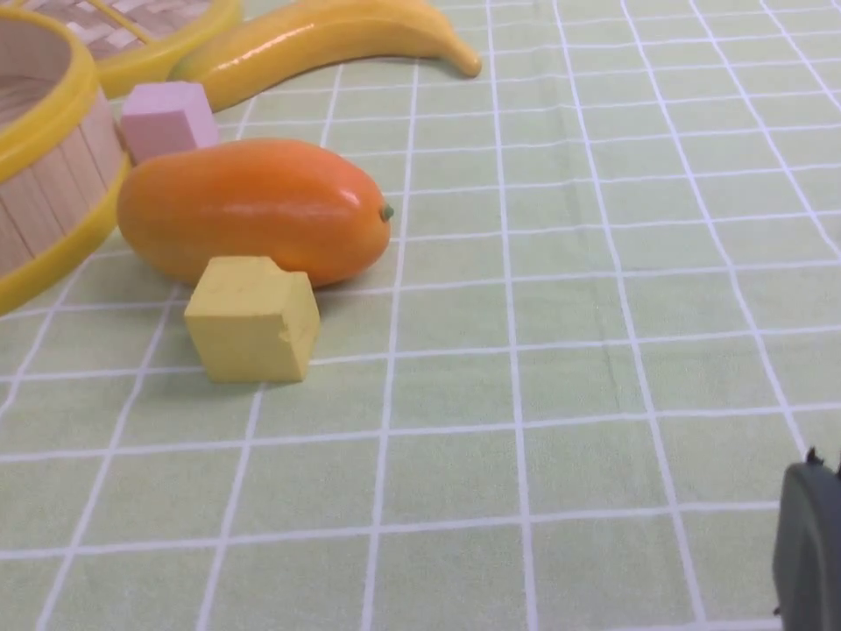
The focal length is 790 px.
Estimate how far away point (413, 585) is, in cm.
25.2
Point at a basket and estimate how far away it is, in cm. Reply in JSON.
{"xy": [31, 173], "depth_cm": 34.1}
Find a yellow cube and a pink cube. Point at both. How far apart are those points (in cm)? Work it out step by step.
Yellow cube: pixel (253, 322), depth ≈ 29.5 cm
Pink cube: pixel (168, 124), depth ≈ 41.0 cm
Offset across the image ≈ 13.2 cm
Depth offset = 41.0 - 29.5 = 11.5 cm
Distance = sqrt(offset across the image^2 + depth offset^2) = sqrt(13.2^2 + 11.5^2) = 17.5 cm
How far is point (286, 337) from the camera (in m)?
0.300
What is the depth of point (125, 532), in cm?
27.0
